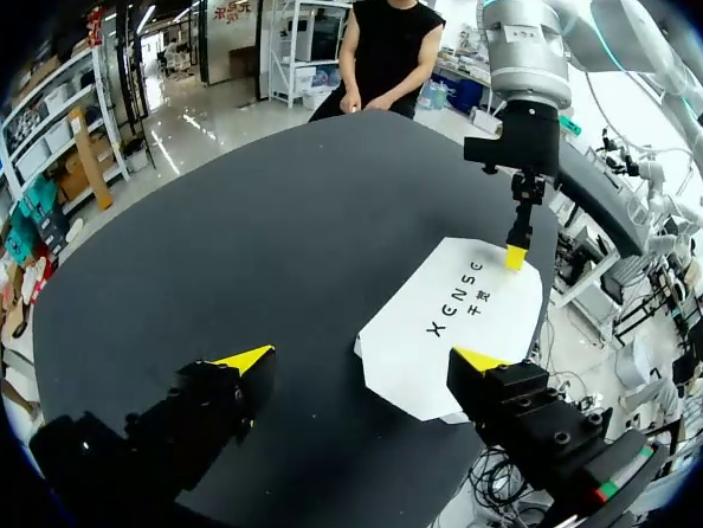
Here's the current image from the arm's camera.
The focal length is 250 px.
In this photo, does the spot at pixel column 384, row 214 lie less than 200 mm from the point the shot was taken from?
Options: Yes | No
No
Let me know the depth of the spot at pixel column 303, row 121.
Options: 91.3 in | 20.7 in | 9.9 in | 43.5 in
91.3 in
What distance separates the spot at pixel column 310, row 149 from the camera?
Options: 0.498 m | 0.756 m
0.498 m
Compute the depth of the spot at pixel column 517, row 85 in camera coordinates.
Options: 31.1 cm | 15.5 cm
15.5 cm
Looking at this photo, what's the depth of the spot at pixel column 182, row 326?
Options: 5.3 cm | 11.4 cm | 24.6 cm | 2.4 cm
24.6 cm
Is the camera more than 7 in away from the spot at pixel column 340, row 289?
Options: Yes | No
Yes
